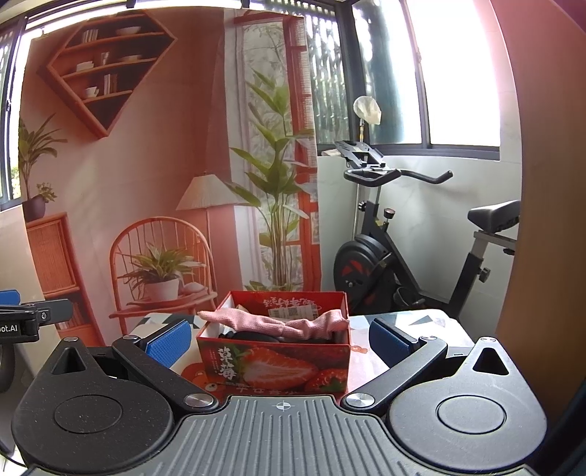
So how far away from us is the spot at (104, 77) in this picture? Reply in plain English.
70.3 cm, roughly.
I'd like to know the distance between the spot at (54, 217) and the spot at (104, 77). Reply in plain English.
Around 55.7 cm.
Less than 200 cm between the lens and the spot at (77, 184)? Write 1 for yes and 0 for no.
1
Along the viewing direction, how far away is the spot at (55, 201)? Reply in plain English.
That's 74.7 cm.
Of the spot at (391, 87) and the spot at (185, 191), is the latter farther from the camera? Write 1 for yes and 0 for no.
0
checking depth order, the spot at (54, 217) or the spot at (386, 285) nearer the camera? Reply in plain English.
The spot at (54, 217) is closer.
